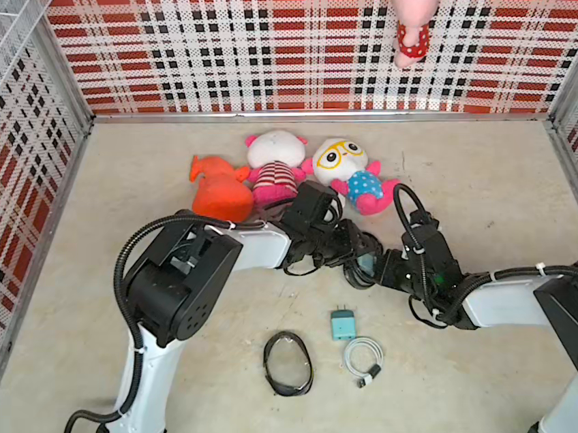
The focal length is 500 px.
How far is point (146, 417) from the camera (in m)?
0.622
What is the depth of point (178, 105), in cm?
127.4
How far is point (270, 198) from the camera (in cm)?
100.0
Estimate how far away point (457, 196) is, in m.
1.083
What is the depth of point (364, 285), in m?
0.928
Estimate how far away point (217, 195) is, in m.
0.985
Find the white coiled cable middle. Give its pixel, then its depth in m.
(365, 378), 0.828 m
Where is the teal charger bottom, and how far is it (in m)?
(343, 323), 0.882 m
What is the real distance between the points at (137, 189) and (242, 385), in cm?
49.2
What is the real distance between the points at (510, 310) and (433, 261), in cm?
15.6
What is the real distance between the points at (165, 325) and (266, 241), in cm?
18.9
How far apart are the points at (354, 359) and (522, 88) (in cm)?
78.5
